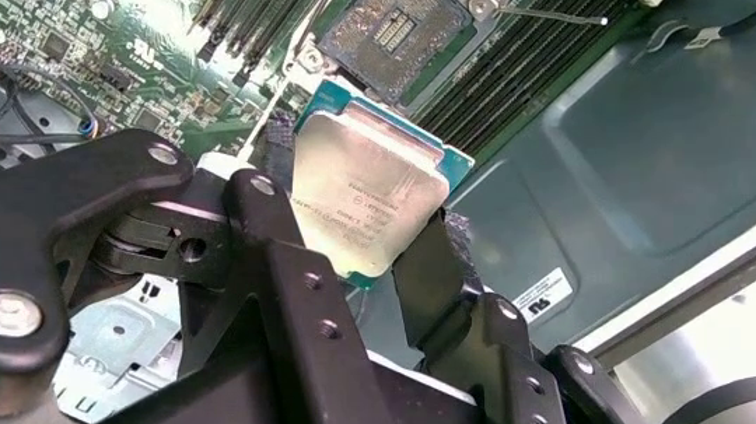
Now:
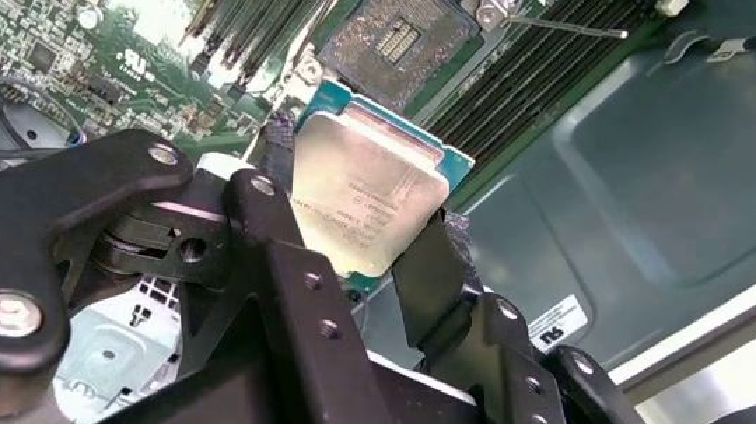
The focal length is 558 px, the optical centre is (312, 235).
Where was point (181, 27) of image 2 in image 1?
[188, 17]
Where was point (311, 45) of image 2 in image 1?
[312, 35]
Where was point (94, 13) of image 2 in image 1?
[106, 4]
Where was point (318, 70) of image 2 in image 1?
[319, 59]
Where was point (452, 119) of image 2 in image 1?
[447, 106]
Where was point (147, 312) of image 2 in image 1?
[156, 289]
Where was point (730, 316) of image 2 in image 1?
[699, 279]
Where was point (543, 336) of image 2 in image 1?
[531, 307]
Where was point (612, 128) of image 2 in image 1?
[598, 113]
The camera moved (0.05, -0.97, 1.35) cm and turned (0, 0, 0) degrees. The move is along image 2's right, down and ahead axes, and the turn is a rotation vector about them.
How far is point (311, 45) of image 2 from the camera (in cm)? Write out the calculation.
In image 1: (312, 35)
Lens distortion: small
Corrected for the turn = (312, 35) rotated by (0, 0, 0) degrees = (312, 35)
Shift in y = 35 - 45 = -10 px
Pixels from centre = 35 - 235 = -200 px
Depth = (focal length * move down - pixels from centre * move ahead) / shift = (558 * (-0.97) - (-200) * 1.35) / (-10) = (-541.26 - (-270)) / (-10) = -271.26 / (-10) = 27.1 cm
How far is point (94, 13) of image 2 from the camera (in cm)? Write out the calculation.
In image 1: (106, 4)
Lens distortion: small
Corrected for the turn = (106, 4) rotated by (0, 0, 0) degrees = (106, 4)
Shift in x = 106 - 94 = 12 px
Pixels from centre = 106 - 312 = -206 px
Depth = (focal length * move right - pixels from centre * move ahead) / shift = (558 * 0.05 - (-206) * 1.35) / 12 = (27.9 - (-278.1)) / 12 = 306 / 12 = 25.5 cm
